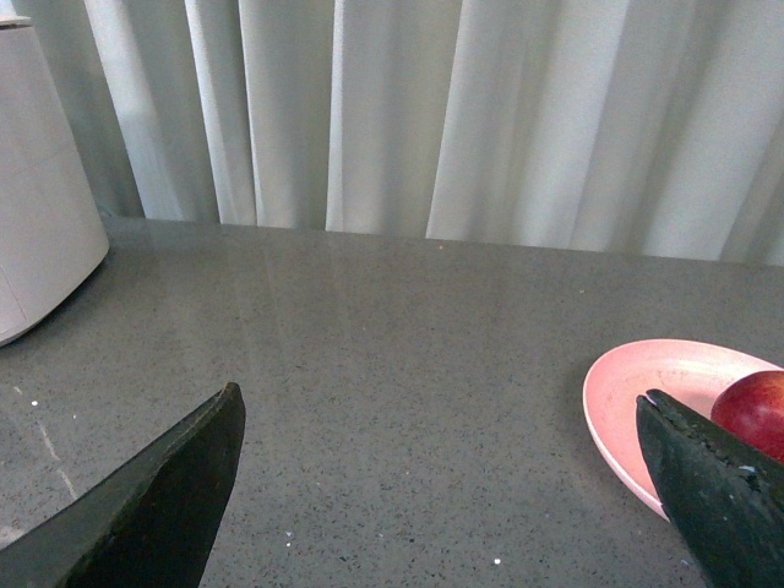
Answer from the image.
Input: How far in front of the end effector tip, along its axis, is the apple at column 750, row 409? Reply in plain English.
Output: The gripper's remaining advance to be level with the apple at column 750, row 409 is 18.6 cm.
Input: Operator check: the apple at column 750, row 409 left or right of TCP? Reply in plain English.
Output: The apple at column 750, row 409 is positioned to the gripper's right.
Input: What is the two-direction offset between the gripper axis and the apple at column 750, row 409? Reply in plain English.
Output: In the tool frame, pointing the fingers straight at the apple at column 750, row 409 calls for a shift of 25.1 cm to the right and 17.3 cm down.
